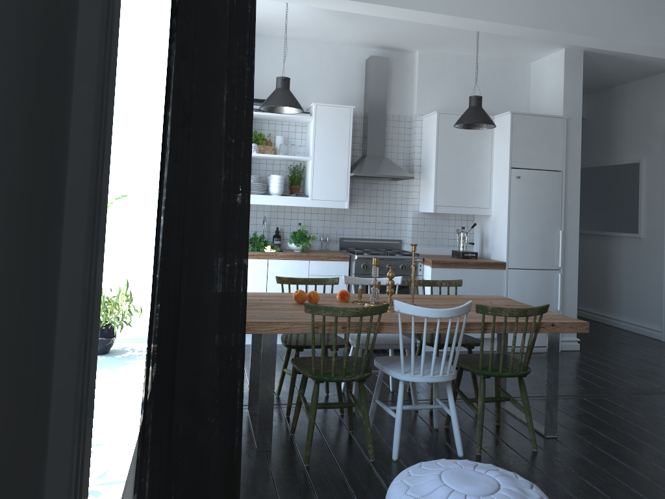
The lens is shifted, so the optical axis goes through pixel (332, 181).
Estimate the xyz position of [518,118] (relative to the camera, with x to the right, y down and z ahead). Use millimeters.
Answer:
(1856, -625, 5704)

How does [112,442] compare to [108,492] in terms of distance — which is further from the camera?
[112,442]

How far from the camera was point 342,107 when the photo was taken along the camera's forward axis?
19.0ft

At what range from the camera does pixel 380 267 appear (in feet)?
18.1

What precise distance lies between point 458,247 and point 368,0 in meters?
3.03

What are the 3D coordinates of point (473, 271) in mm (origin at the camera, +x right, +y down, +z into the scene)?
(1368, 871, 5537)

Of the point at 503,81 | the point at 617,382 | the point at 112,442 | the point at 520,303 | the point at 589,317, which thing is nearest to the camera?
the point at 112,442

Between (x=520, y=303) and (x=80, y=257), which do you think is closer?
(x=80, y=257)

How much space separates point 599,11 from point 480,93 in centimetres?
212

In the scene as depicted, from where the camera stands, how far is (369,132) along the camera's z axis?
6025 mm

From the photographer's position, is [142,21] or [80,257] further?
[142,21]

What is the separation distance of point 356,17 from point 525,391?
351cm

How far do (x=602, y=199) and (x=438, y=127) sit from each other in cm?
314

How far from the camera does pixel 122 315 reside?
195cm

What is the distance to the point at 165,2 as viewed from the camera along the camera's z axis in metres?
2.30

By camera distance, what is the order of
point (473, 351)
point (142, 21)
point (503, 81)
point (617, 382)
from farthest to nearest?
point (503, 81), point (473, 351), point (617, 382), point (142, 21)

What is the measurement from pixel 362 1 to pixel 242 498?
9.93 feet

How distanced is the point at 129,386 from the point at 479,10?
3463 millimetres

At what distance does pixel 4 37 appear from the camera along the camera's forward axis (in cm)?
42

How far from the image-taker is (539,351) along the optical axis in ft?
18.5

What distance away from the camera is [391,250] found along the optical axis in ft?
20.4

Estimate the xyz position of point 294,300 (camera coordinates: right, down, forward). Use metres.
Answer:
(-0.24, 0.75, 3.59)

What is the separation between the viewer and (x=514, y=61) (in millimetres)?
6504
